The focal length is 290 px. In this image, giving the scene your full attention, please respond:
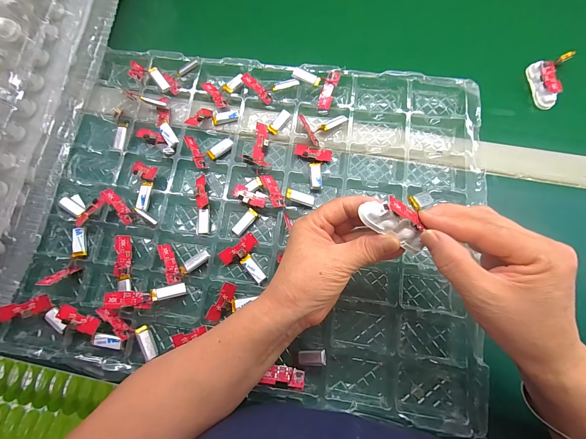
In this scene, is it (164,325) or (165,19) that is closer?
(164,325)

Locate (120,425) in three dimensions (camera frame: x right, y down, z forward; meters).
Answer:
(-0.138, 0.164, 0.224)

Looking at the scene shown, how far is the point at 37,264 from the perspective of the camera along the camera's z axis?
1.007 ft

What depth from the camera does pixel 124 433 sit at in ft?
0.72

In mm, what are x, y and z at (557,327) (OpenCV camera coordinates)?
(161, 66, 180)

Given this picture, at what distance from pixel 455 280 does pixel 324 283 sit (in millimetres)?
89

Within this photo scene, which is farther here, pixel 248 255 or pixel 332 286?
pixel 248 255

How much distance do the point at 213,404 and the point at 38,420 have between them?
268mm

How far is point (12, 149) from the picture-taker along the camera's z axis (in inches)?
11.82

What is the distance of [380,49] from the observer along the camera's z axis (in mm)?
765

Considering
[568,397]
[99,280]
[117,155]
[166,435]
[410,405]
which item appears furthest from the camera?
[117,155]

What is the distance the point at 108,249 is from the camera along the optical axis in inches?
12.69

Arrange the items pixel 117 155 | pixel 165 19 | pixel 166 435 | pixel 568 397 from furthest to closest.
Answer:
pixel 165 19, pixel 117 155, pixel 166 435, pixel 568 397

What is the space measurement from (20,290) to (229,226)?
229 millimetres

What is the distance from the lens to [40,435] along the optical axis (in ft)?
1.05

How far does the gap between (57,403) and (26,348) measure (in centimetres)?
40.1

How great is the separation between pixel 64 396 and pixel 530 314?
0.76 m

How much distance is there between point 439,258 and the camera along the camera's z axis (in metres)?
0.20

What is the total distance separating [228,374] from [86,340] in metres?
0.18

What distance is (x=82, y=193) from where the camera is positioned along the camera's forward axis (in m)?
0.33

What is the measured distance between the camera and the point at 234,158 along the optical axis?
329 mm

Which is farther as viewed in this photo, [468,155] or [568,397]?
[468,155]

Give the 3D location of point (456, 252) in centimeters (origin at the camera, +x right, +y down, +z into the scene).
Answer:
(11.0, 2.2, 19.8)
